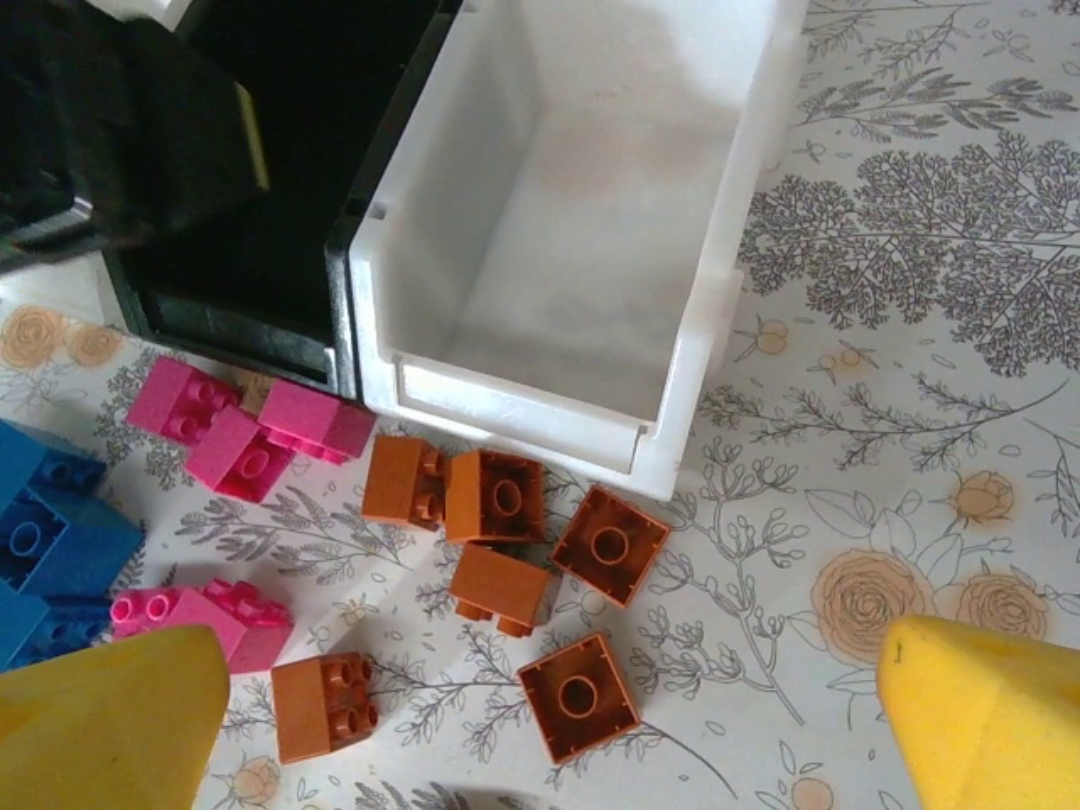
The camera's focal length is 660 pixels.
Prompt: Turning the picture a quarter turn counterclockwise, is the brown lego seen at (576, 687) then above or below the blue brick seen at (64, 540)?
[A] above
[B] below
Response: [A]

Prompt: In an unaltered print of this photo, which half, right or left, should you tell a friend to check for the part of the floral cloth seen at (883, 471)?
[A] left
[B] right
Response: [B]

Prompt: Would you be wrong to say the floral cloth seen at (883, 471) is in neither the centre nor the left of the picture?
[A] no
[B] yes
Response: [A]

